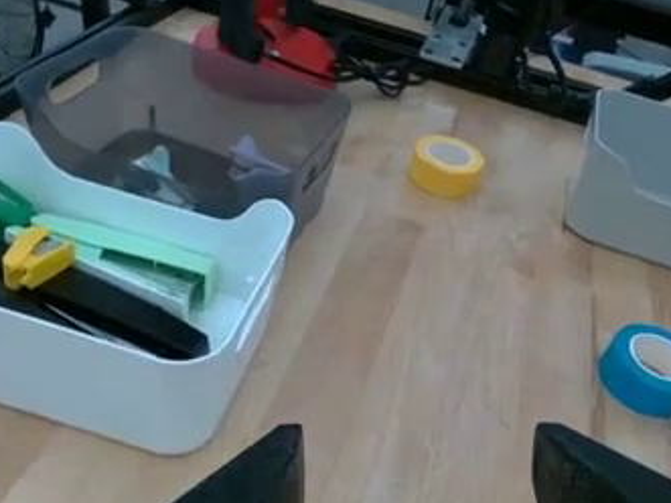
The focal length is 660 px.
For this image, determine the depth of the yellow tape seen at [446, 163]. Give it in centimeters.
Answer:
It's roughly 55.8 cm from the lens.
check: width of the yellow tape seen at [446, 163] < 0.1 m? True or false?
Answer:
true
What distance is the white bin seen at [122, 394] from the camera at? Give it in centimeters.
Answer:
30.1 cm.
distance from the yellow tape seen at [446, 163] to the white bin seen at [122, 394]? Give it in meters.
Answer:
Best guess: 0.360 m.
